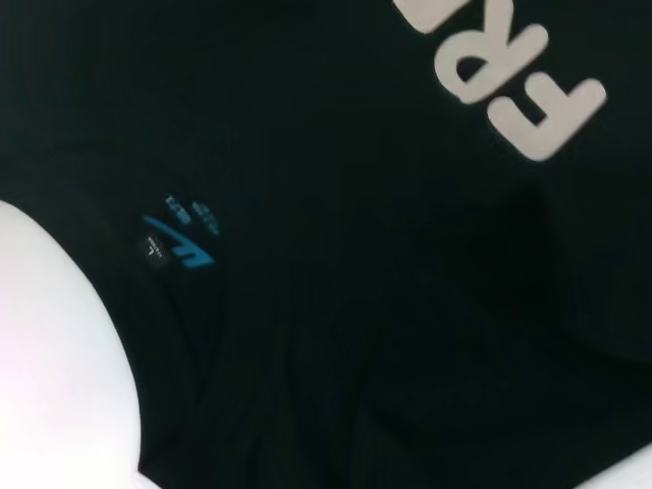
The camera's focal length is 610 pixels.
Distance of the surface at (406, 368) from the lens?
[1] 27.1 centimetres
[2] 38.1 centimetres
1
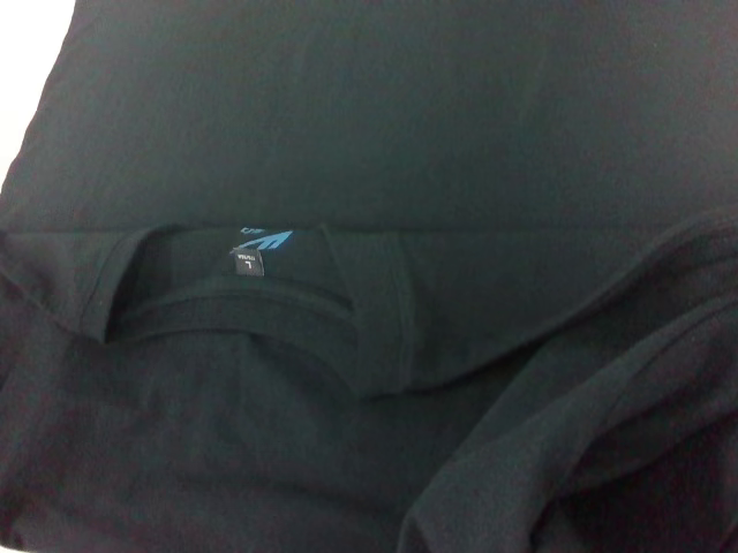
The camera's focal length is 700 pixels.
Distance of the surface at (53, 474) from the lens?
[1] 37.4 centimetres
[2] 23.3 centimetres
1
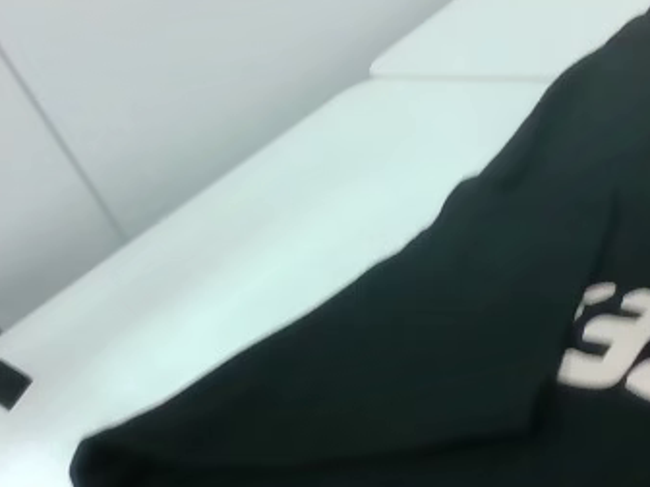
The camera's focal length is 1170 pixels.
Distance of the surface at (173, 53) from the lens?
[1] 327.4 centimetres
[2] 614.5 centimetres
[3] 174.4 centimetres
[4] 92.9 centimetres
4
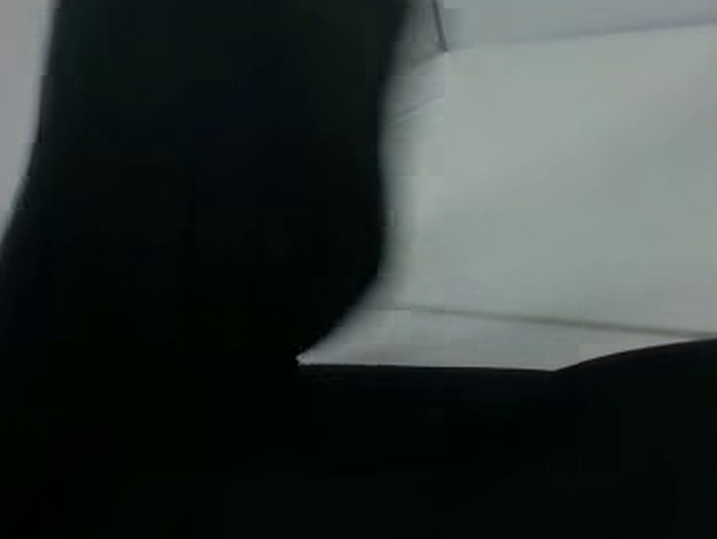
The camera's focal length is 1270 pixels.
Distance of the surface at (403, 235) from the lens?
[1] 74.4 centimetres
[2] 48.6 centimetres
1
